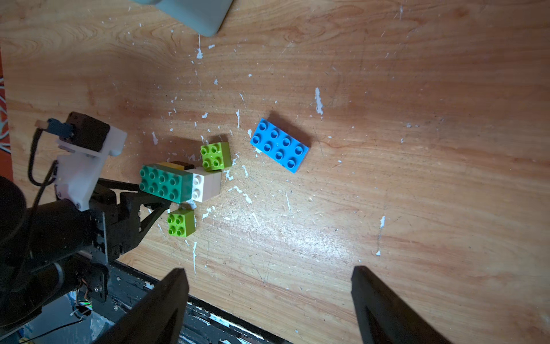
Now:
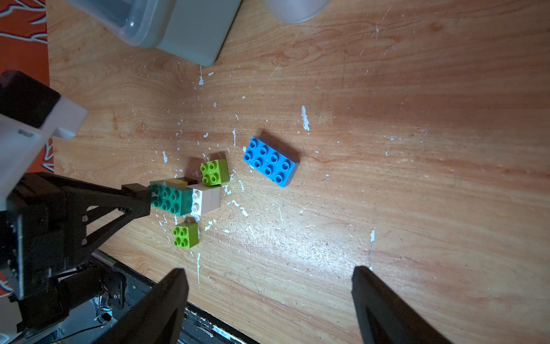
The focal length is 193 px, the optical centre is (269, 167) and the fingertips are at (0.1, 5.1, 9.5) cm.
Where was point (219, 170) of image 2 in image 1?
[222, 154]
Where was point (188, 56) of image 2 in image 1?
[190, 22]
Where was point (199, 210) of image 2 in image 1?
[200, 197]
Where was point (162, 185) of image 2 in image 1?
[158, 169]
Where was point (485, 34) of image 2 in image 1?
[509, 23]
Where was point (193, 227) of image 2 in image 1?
[189, 214]
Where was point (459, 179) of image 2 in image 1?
[470, 167]
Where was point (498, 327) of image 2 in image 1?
[493, 302]
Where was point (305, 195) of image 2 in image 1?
[315, 181]
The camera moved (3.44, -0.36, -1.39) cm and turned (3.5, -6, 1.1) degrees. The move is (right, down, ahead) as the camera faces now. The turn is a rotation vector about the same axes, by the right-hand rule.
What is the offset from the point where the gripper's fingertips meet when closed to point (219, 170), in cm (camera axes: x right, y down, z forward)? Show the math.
Same point in image 1: (222, 154)
Lens distortion: small
Corrected for the turn = (222, 154) rotated by (-3.5, 6, -1.1) degrees = (243, 167)
Disparity in x = 243 - 219 = 24 px
Pixels from centre = 243 - 269 = -26 px
Depth = (focal length * move right - pixels from centre * move ahead) / disparity = (193 * 3.44 - (-26) * (-1.39)) / 24 = (663.92 - 36.14) / 24 = 627.78 / 24 = 26.2 cm
Right of the camera = (x - centre x) * depth / focal length = (219 - 269) * 26.2 / 193 = -6.8 cm
Down from the camera = (y - centre y) * depth / focal length = (170 - 167) * 26.2 / 193 = 0.4 cm
From the fingertips = (right, down, depth) - fingertips = (-6.8, 0.4, 26.2) - (0.1, 5.1, 9.5) = (-6.9, -4.7, 16.7) cm
Between the fingers? no
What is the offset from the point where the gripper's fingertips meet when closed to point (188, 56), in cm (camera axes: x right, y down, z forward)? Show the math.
Same point in image 1: (190, 22)
Lens distortion: small
Corrected for the turn = (190, 22) rotated by (-3.5, 6, -1.1) degrees = (213, 46)
Disparity in x = 213 - 188 = 25 px
Pixels from centre = 213 - 269 = -56 px
Depth = (focal length * move right - pixels from centre * move ahead) / disparity = (193 * 3.44 - (-56) * (-1.39)) / 25 = (663.92 - 77.84) / 25 = 586.08 / 25 = 23.4 cm
Right of the camera ~ -9.7 cm
Down from the camera ~ -12.6 cm
From the fingertips = (right, down, depth) - fingertips = (-9.7, -12.6, 23.4) - (0.1, 5.1, 9.5) = (-9.8, -17.7, 13.9) cm
Between the fingers? no
